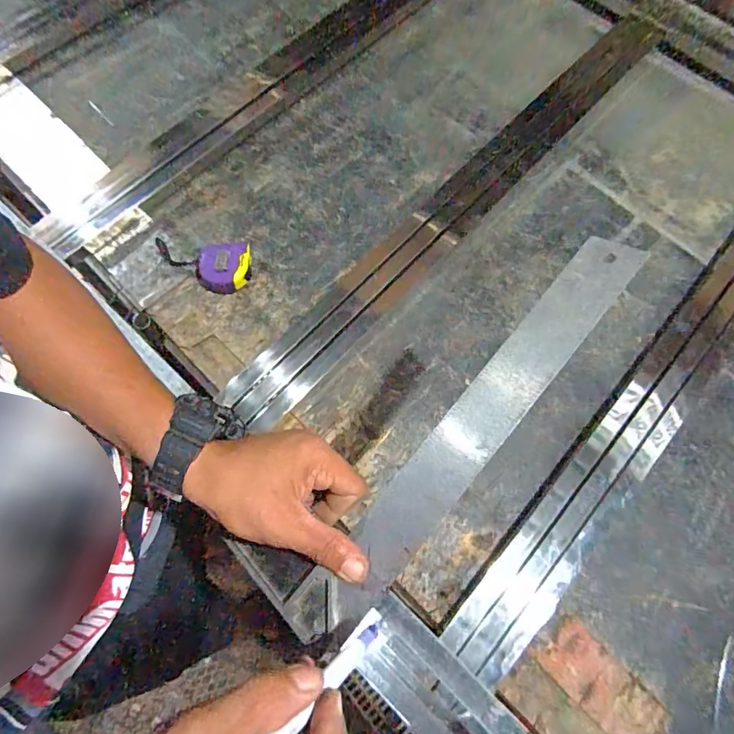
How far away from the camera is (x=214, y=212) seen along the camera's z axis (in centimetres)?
72.3

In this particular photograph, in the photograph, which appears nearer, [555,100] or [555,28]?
[555,100]

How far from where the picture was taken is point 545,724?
50.9 centimetres

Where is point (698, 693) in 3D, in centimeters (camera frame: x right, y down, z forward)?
(38.1, 37.7, 52.7)

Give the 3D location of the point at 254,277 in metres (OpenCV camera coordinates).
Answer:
(-0.171, -0.133, 0.680)

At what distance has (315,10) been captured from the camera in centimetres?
100.7

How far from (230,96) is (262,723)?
91.7 cm

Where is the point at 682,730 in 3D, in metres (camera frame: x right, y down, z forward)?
(0.354, 0.410, 0.513)

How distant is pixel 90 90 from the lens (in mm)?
783

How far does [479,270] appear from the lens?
0.723 meters

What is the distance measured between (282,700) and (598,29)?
1.283 metres

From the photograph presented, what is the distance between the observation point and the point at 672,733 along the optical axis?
0.509m

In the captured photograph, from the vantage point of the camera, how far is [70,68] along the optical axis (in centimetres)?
80.6

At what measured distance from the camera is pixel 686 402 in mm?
650

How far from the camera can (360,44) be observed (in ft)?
2.852

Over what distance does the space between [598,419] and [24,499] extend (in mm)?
631

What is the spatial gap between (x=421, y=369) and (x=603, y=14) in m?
0.894

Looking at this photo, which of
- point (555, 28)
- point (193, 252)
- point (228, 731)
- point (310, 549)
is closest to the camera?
point (228, 731)

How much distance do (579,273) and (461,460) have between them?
0.161 meters

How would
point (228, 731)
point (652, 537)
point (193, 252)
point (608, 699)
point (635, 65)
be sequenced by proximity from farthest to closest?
point (635, 65), point (193, 252), point (652, 537), point (608, 699), point (228, 731)

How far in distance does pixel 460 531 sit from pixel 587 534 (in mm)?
156

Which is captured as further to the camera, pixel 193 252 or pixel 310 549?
pixel 193 252
